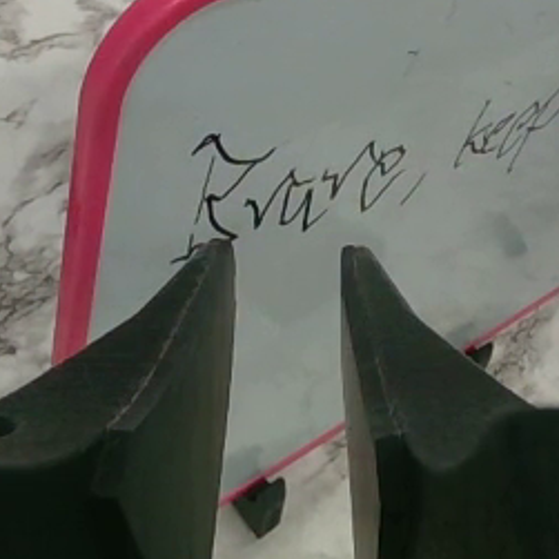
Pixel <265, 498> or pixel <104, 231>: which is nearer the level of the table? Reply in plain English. Of pixel <265, 498> and pixel <104, 231>, pixel <265, 498> is lower.
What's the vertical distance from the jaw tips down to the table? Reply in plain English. To bring its tips level with the table, the hand must descend 26.0 cm.
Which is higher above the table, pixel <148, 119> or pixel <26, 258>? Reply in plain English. Of pixel <148, 119> and pixel <26, 258>, pixel <148, 119> is higher.
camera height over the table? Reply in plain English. The lens's height over the table is 38.7 cm.
